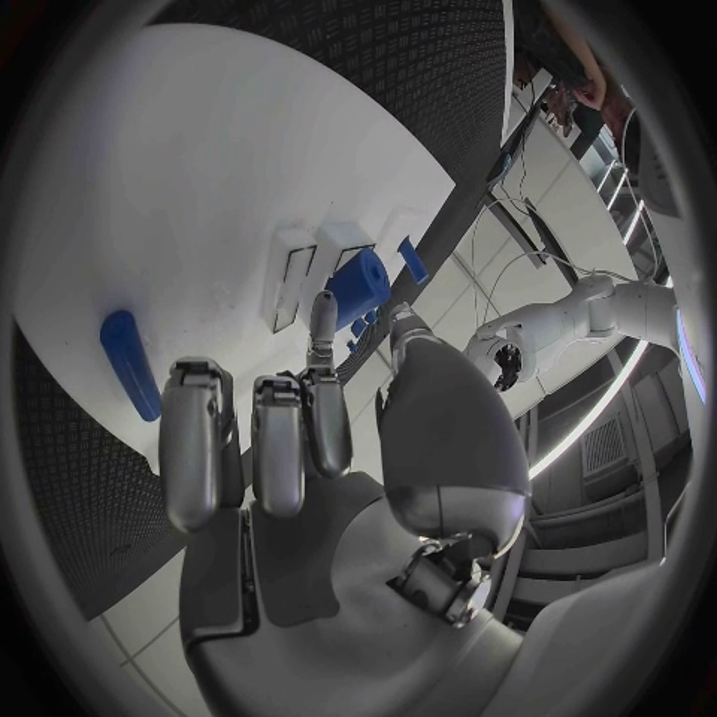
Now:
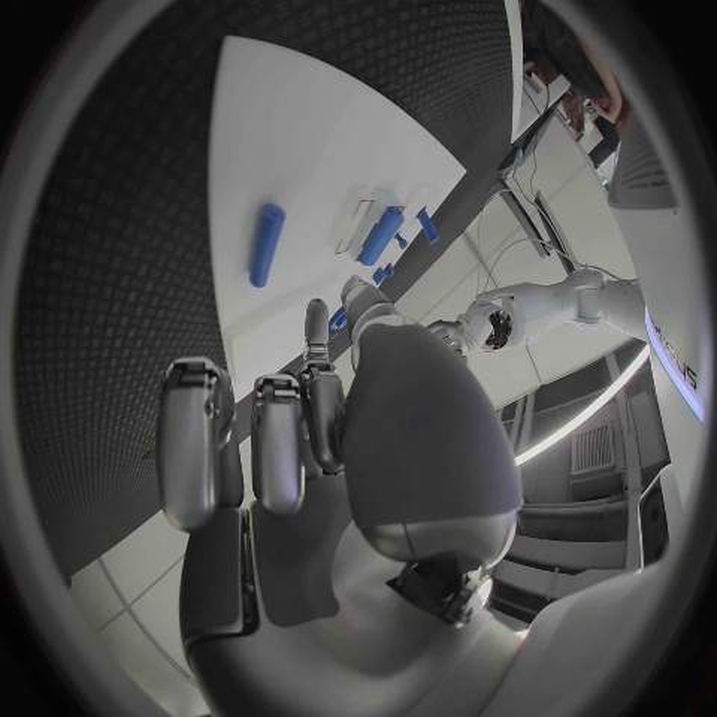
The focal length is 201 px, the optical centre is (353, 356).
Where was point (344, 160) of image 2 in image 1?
[239, 189]
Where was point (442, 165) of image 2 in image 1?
[426, 178]
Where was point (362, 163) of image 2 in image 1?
[282, 187]
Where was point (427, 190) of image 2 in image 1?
[408, 215]
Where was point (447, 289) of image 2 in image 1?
[440, 314]
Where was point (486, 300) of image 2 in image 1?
[488, 334]
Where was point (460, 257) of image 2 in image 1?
[451, 280]
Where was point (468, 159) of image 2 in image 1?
[458, 170]
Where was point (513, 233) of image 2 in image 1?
[503, 247]
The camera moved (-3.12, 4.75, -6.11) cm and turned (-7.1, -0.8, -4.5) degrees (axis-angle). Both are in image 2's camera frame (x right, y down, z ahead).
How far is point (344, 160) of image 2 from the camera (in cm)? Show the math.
In image 1: (239, 189)
Lens distortion: too large to triangulate
Depth by eye: about 11.3 cm
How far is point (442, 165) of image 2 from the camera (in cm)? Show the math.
In image 1: (426, 178)
Lens distortion: too large to triangulate
Depth by eye: about 20.3 cm
